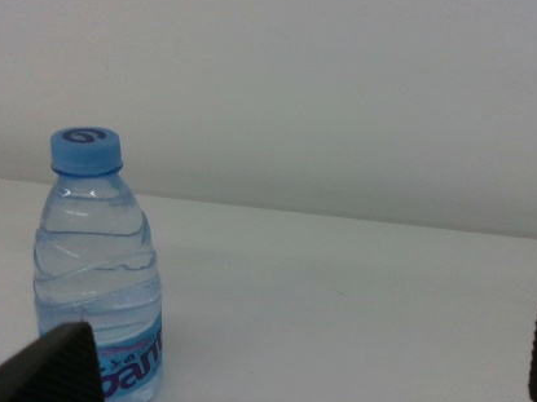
[request] Looking at this photo, what's the depth of the bottle located at (95,253)?
[reply] Around 288 millimeters
[request] What gripper opening do I need for the blue cap located at (86,154)?
[reply] Around 30 millimeters
[request] What's the distance between the blue cap located at (86,154) and the bottle located at (95,253)?
[reply] Around 50 millimeters
